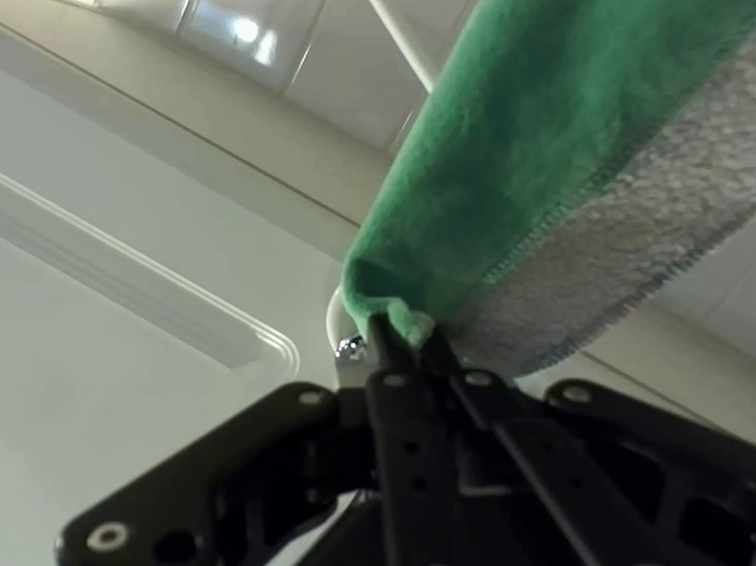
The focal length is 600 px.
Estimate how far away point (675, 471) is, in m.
0.103
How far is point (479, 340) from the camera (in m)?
0.172
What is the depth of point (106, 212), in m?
0.290
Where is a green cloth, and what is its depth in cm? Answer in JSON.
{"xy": [588, 52], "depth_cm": 13.0}
